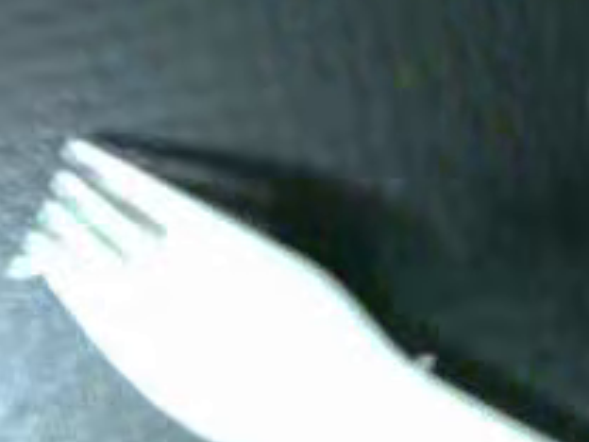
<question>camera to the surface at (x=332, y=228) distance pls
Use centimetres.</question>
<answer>12.1 centimeters</answer>
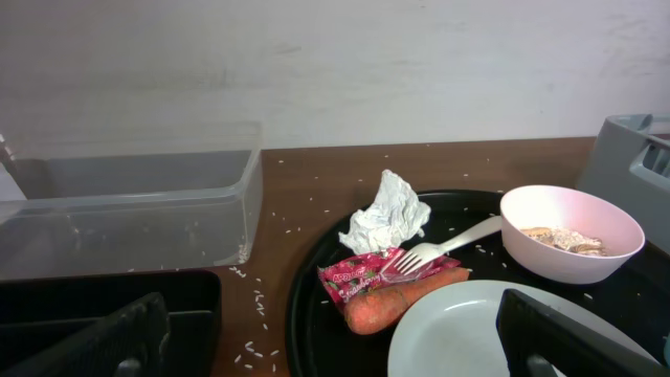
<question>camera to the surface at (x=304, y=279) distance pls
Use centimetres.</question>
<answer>31.1 centimeters</answer>
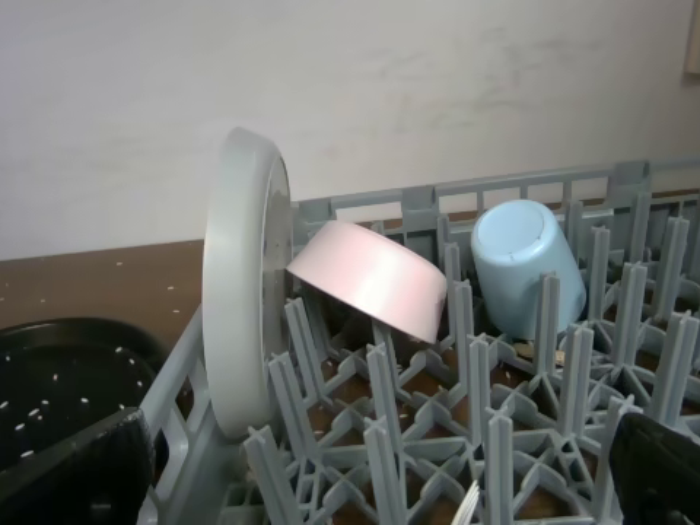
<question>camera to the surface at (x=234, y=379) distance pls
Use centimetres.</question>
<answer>23.9 centimeters</answer>
